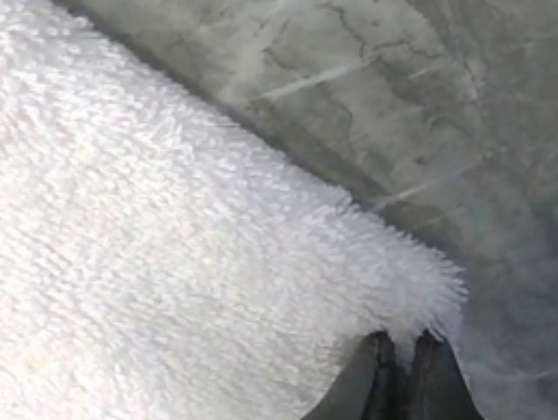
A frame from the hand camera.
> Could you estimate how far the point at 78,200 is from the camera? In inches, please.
5.3 inches
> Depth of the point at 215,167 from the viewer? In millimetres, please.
134 millimetres
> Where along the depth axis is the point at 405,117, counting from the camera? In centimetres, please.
13.3 centimetres
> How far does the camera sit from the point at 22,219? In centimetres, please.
13.5 centimetres
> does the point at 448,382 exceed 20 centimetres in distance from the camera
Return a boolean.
false
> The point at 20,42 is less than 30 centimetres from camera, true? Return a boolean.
true
